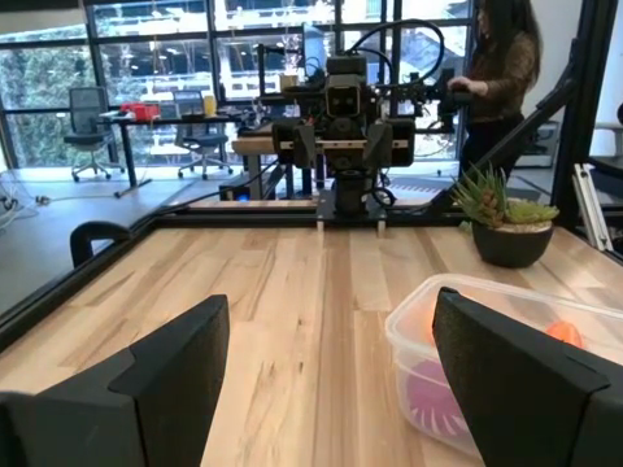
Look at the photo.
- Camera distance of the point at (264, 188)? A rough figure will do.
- I'd say 2396 millimeters.
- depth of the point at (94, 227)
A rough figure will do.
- I'd estimate 666 millimeters.
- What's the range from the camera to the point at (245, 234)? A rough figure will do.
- Maybe 738 millimeters.
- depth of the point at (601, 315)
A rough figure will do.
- I'd estimate 307 millimeters.
